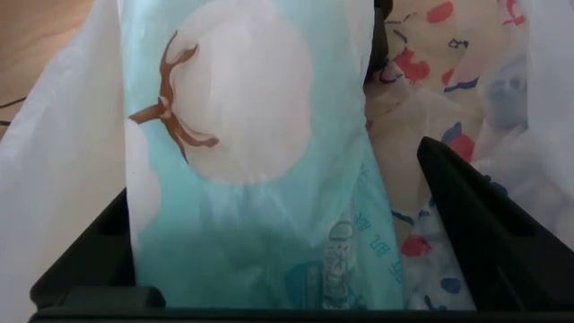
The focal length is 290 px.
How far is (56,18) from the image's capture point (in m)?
0.389

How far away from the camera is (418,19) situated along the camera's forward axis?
19.0 cm

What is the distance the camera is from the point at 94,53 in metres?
0.136
